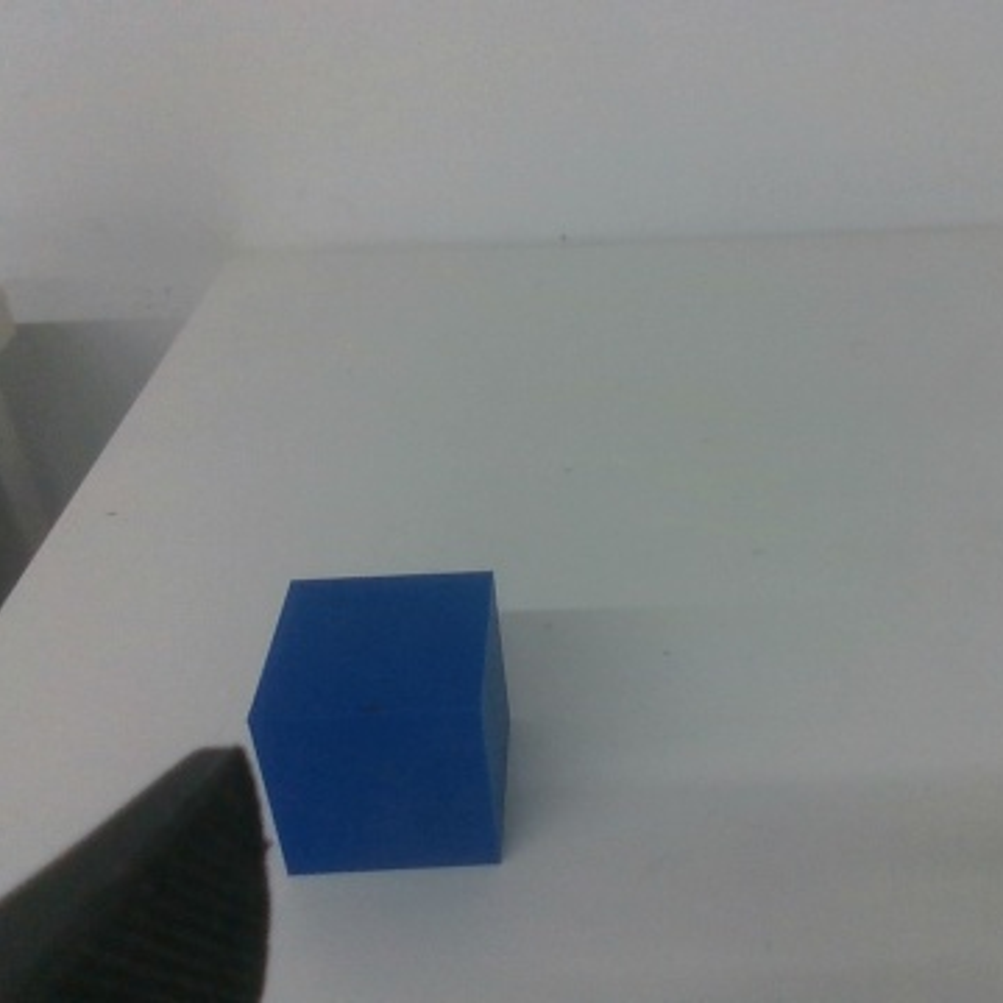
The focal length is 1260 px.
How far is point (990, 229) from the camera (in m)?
0.607
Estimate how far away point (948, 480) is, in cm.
42.8
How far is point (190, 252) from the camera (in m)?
0.618
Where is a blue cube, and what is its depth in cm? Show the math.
Location: (380, 700)
Opposite edges: (371, 577), (386, 866)
Size in pixels = √((386 - 371)² + (866 - 577)²) = 289 px
Real size ≈ 6.7 cm
Distance = focal length · real size / size in pixels = 1260 · 6.7 / 289 = 29.2 cm
